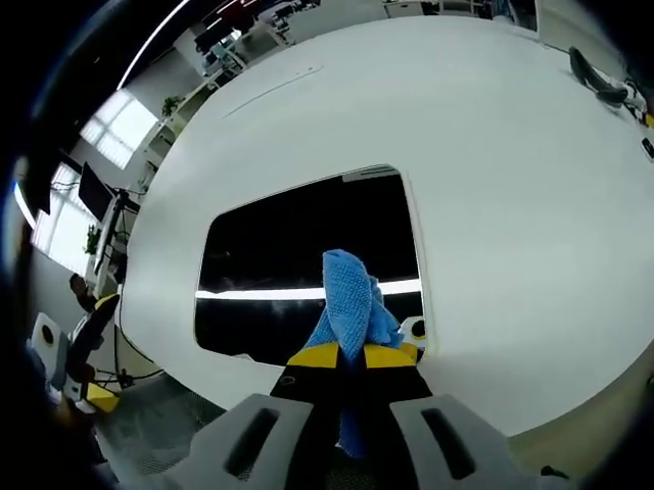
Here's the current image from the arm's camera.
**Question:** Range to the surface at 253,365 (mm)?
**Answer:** 150 millimeters

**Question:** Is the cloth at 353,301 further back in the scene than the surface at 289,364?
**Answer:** Yes

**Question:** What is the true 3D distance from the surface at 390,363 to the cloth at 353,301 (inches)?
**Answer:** 1.5 inches

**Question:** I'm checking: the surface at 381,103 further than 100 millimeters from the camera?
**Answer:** Yes

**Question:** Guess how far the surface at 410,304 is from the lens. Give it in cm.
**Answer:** 12.7 centimeters

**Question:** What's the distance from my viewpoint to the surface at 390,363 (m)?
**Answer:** 0.081 meters

